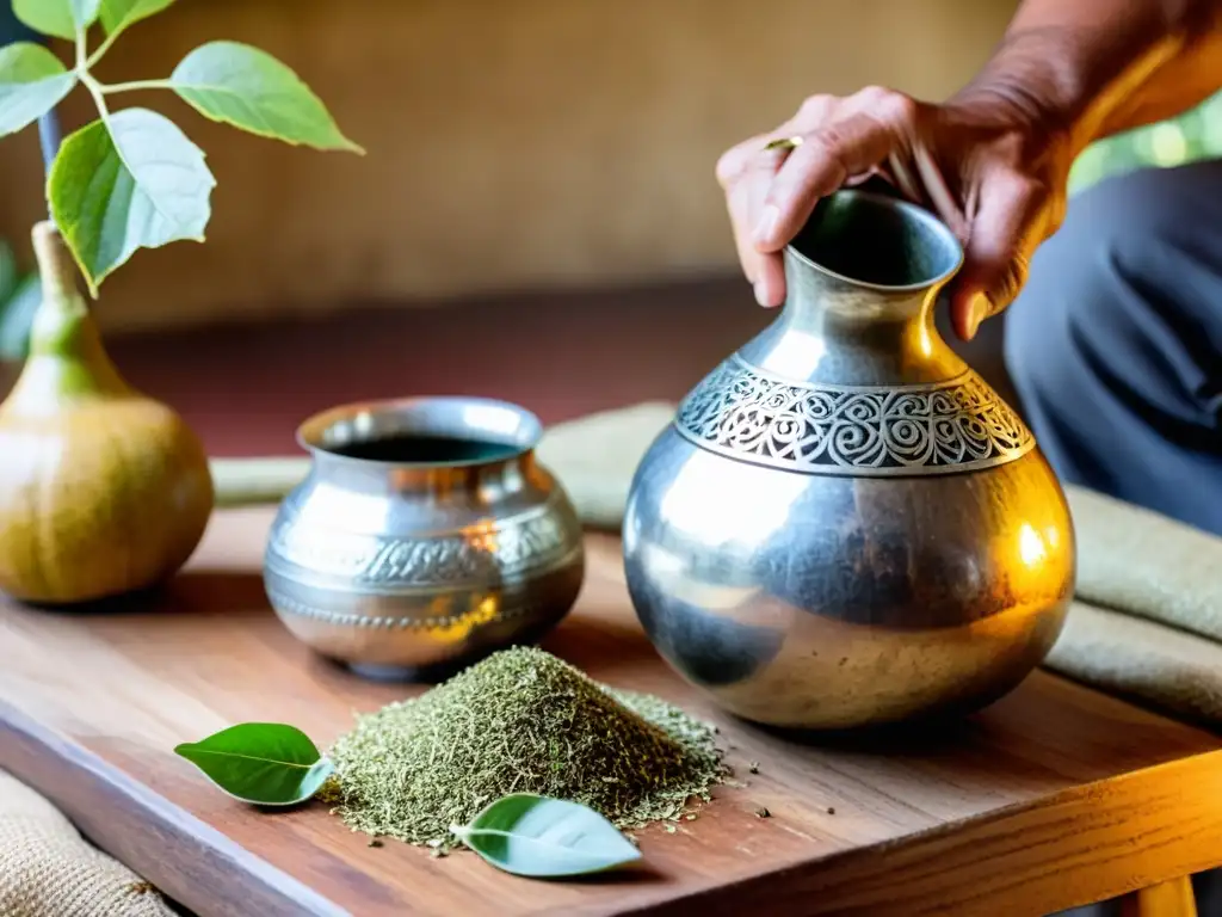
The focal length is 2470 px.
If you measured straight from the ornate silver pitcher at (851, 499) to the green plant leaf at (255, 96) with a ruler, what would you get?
11.0 inches
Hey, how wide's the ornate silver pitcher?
5.8 inches
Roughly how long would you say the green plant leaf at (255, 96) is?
3.0 inches
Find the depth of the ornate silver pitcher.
32.1 inches
